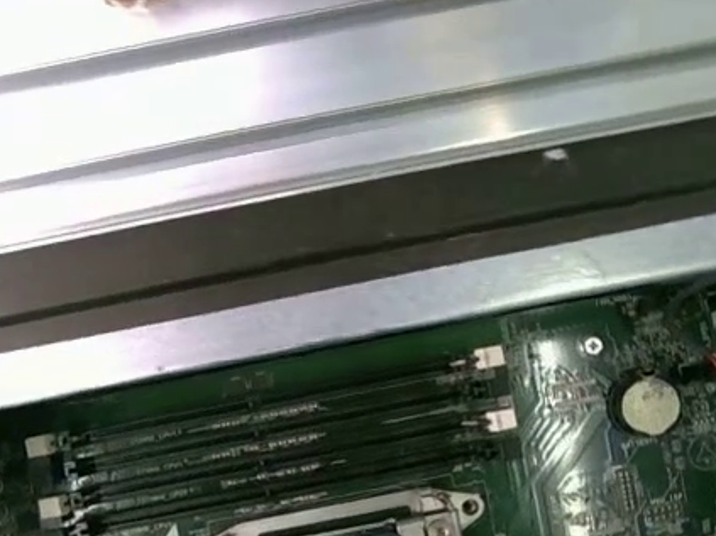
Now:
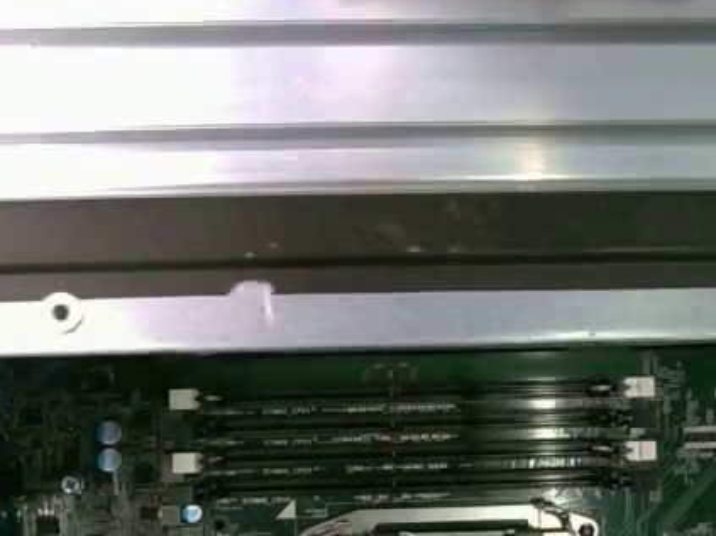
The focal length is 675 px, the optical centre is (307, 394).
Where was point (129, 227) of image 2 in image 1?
moved
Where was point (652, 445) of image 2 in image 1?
[510, 413]
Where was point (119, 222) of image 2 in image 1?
moved
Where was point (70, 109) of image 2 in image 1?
out of view
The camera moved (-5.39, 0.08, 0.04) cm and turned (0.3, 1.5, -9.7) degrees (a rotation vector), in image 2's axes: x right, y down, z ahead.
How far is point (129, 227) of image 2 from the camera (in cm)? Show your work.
Same point in image 1: it moved, so can't triangulate
Estimated depth ≈ 8.0 cm
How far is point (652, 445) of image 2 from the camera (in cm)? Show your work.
Same point in image 1: (510, 413)
Lens distortion: small
Without the rotation = (510, 413) rotated by (-0.3, -1.5, 9.7) degrees = (485, 449)
Disparity in x = 485 - 652 = -167 px
Pixels from centre = 485 - 307 = 178 px
Depth = (focal length × move right - pixels from centre × move ahead) / disparity = (675 × (-5.39) - 178 × 0.04) / (-167) = (-3638.25 - 7.12) / (-167) = -3645.37 / (-167) = 21.8 cm
